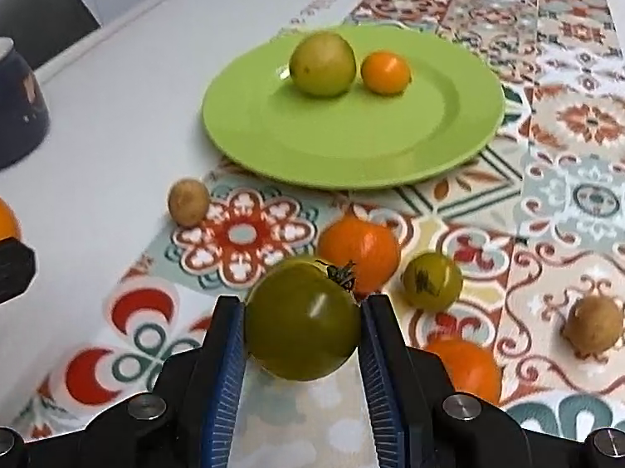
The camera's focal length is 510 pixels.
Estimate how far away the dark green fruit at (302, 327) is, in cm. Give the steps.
Physical size ≈ 3.0 cm
Endpoints: (302, 255), (302, 381)
Size in pixels = 381 - 255 = 126 px
Distance from the camera = focal length * physical size / size in pixels = 510 * 3.0 / 126 = 12.1 cm
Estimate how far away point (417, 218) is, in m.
0.290
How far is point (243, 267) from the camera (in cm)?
27.5
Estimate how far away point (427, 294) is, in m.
0.226
